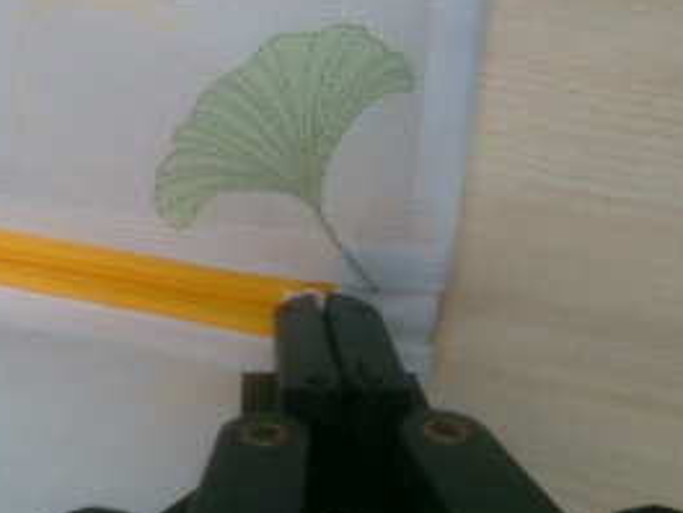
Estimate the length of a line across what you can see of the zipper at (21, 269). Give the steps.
Real size ≈ 1.4 cm
Edges: (18, 289), (27, 238)
Apparent size = √((27 - 18)² + (289 - 238)²) = 52 px
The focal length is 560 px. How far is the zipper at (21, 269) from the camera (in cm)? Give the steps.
Depth = focal length · real size / apparent size = 560 · 1.4 / 52 = 15.1 cm
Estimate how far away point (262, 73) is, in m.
0.111
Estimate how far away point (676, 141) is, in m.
0.120
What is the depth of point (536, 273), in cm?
11.3
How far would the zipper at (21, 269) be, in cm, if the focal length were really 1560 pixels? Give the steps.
Depth = focal length · real size / apparent size = 1560 · 1.4 / 52 = 42.0 cm
